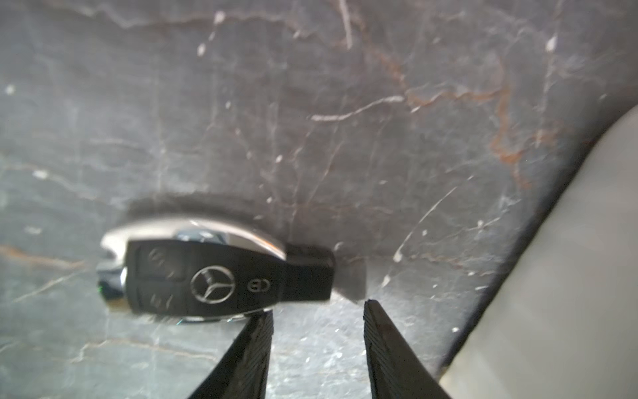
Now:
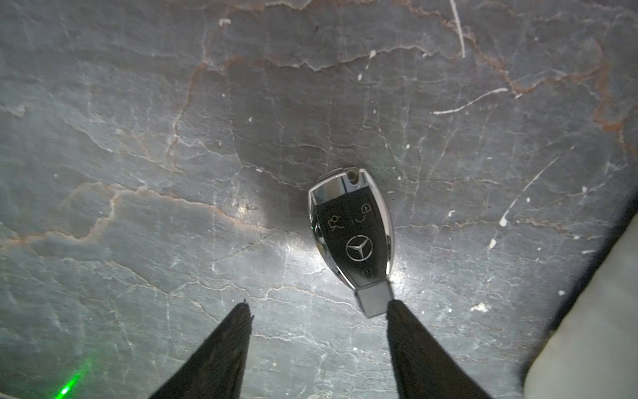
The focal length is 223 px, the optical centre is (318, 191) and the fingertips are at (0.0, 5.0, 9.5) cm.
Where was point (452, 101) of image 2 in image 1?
[336, 104]
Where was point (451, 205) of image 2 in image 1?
[338, 236]
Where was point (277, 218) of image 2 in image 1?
[85, 247]
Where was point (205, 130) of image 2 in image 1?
out of view
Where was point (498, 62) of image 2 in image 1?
[392, 62]
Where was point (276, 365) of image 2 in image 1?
out of view
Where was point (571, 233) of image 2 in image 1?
[466, 269]
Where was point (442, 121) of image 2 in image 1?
[323, 129]
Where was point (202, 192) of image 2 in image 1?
out of view
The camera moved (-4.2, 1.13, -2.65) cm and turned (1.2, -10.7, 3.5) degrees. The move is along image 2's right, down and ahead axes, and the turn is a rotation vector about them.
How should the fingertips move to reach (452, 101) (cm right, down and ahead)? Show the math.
In image 1: (336, 104)
Lens distortion: small
With the camera's turn undone = (336, 104) rotated by (-1.2, 10.7, -3.5) degrees = (373, 105)
Disparity in x = 373 - 452 = -79 px
Pixels from centre = 373 - 318 = 55 px
Depth = (focal length · move right - pixels from centre · move ahead) / disparity = (223 · (-4.2) - 55 · (-2.65)) / (-79) = (-936.6 - (-145.75)) / (-79) = -790.85 / (-79) = 10.0 cm
Right of the camera ≈ 6.0 cm
Down from the camera ≈ -3.8 cm
Offset = (right, down, depth) - fingertips = (6.0, -3.8, 10.0) - (0.0, 5.0, 9.5) = (6.0, -8.8, 0.5) cm
Would the fingertips close on that exact spot? no
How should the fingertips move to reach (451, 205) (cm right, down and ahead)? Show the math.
In image 1: (338, 236)
Lens distortion: small
With the camera's turn undone = (338, 236) rotated by (-1.2, 10.7, -3.5) degrees = (384, 240)
Disparity in x = 384 - 451 = -67 px
Pixels from centre = 384 - 318 = 66 px
Depth = (focal length · move right - pixels from centre · move ahead) / disparity = (223 · (-4.2) - 66 · (-2.65)) / (-67) = (-936.6 - (-174.9)) / (-67) = -761.7 / (-67) = 11.4 cm
Right of the camera = (x - centre x) · depth / focal length = (451 - 318) · 11.4 / 223 = 6.8 cm
Down from the camera = (y - centre y) · depth / focal length = (205 - 191) · 11.4 / 223 = 0.7 cm
Offset = (right, down, depth) - fingertips = (6.8, 0.7, 11.4) - (0.0, 5.0, 9.5) = (6.8, -4.3, 1.9) cm
Would the fingertips close on that exact spot? no
